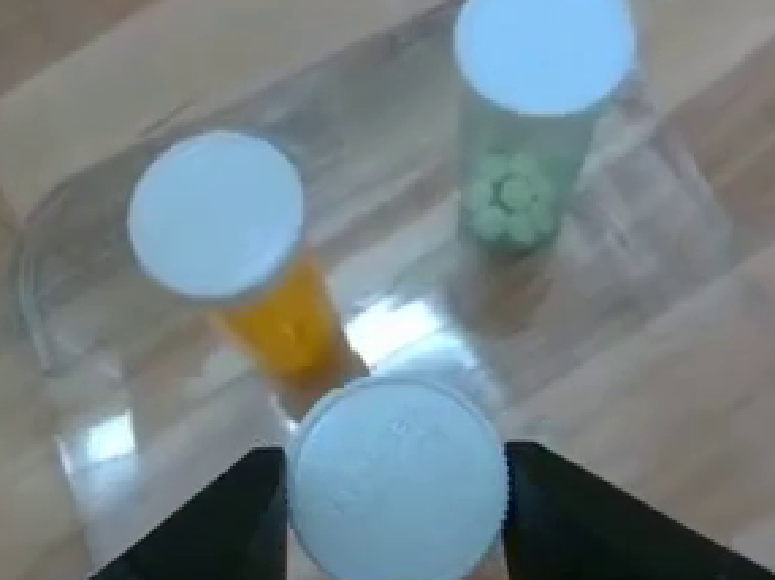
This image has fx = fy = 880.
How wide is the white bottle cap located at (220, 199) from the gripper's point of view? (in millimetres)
27
